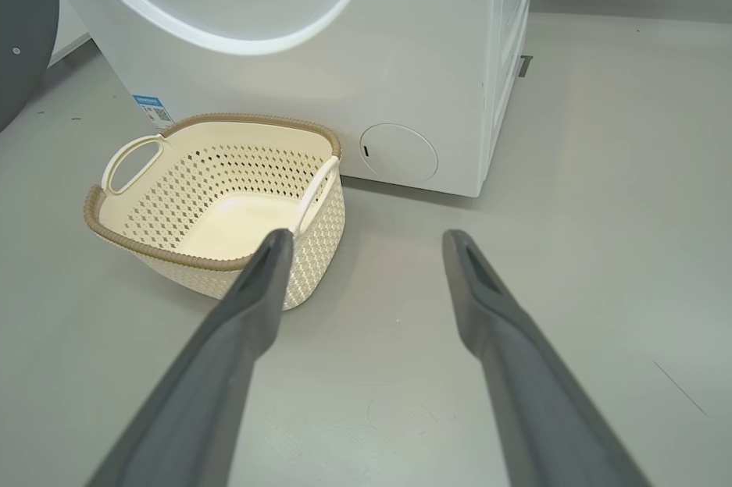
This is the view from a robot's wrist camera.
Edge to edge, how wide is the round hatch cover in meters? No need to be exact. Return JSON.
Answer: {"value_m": 0.11}
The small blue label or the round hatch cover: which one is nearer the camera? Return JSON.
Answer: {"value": "round hatch cover"}
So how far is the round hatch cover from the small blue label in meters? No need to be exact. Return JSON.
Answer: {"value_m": 0.43}
